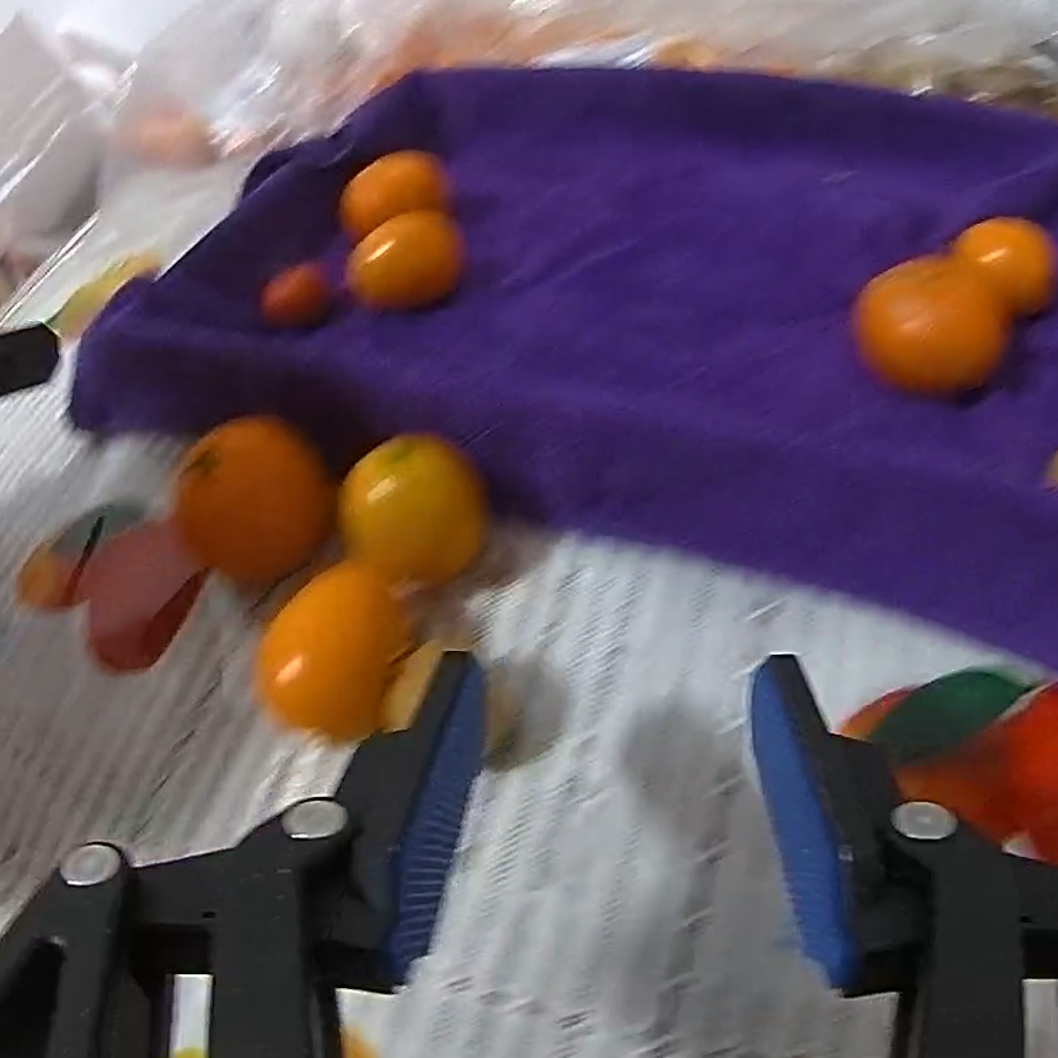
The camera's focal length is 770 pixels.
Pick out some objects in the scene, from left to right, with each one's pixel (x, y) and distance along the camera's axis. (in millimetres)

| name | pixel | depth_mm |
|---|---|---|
| orange fruit | [252, 501] | 164 |
| orange fruit | [300, 296] | 240 |
| orange fruit | [327, 662] | 142 |
| orange fruit | [397, 182] | 260 |
| orange fruit | [412, 260] | 233 |
| orange fruit | [412, 509] | 162 |
| orange fruit | [923, 325] | 183 |

